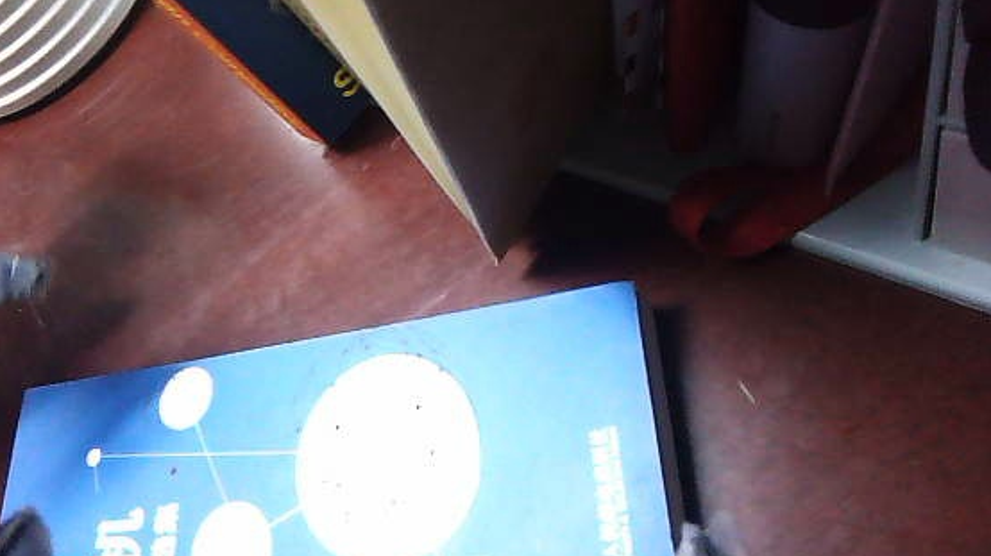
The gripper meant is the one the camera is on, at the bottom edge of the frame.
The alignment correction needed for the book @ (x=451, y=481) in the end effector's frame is 1.2 centimetres right and 9.6 centimetres down.
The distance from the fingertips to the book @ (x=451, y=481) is 13.3 centimetres.
